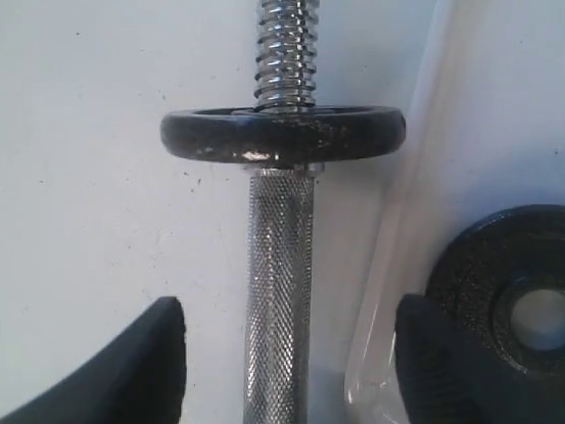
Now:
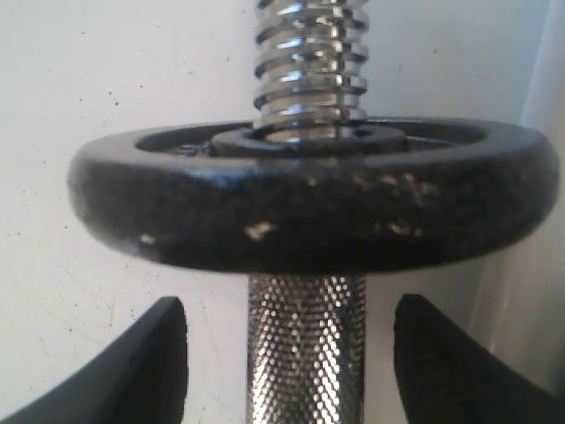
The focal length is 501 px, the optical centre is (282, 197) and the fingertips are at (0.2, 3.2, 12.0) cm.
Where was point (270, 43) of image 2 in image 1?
[263, 62]
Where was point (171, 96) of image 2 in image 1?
[202, 92]
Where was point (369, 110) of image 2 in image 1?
[318, 100]
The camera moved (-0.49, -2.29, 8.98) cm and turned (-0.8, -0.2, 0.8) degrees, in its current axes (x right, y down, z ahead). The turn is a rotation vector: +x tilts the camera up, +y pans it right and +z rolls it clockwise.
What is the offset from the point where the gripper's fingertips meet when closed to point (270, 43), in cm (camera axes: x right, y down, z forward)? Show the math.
Match in image 1: (263, 62)
Lens distortion: small
Without the rotation = (263, 62) rotated by (0.8, 0.2, -0.8) degrees = (263, 55)
Disparity in y = 55 - 43 = 12 px
Pixels from centre = 55 - 197 = -142 px
Depth = (focal length · move down - pixels from centre · move ahead) / disparity = (501 · (-2.29) - (-142) · 8.98) / 12 = (-1147.29 - (-1275.16)) / 12 = 127.87 / 12 = 10.7 cm
Right of the camera = (x - centre x) · depth / focal length = (270 - 282) · 10.7 / 501 = -0.3 cm
Down from the camera = (y - centre y) · depth / focal length = (43 - 197) · 10.7 / 501 = -3.3 cm
Offset = (right, down, depth) - fingertips = (-0.3, -3.3, 10.7) - (0.2, 3.2, 12.0) = (-0.5, -6.5, -1.3) cm
Between the fingers? no
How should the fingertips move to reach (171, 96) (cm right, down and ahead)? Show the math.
Match in image 1: (202, 92)
Lens distortion: small
Without the rotation = (202, 92) rotated by (0.8, 0.2, -0.8) degrees = (202, 86)
Disparity in x = 202 - 171 = 31 px
Pixels from centre = 202 - 282 = -80 px
Depth = (focal length · move right - pixels from centre · move ahead) / disparity = (501 · (-0.49) - (-80) · 8.98) / 31 = (-245.49 - (-718.4)) / 31 = 472.91 / 31 = 15.3 cm
Right of the camera = (x - centre x) · depth / focal length = (171 - 282) · 15.3 / 501 = -3.4 cm
Down from the camera = (y - centre y) · depth / focal length = (96 - 197) · 15.3 / 501 = -3.1 cm
Offset = (right, down, depth) - fingertips = (-3.4, -3.1, 15.3) - (0.2, 3.2, 12.0) = (-3.6, -6.3, 3.3) cm
Between the fingers? no
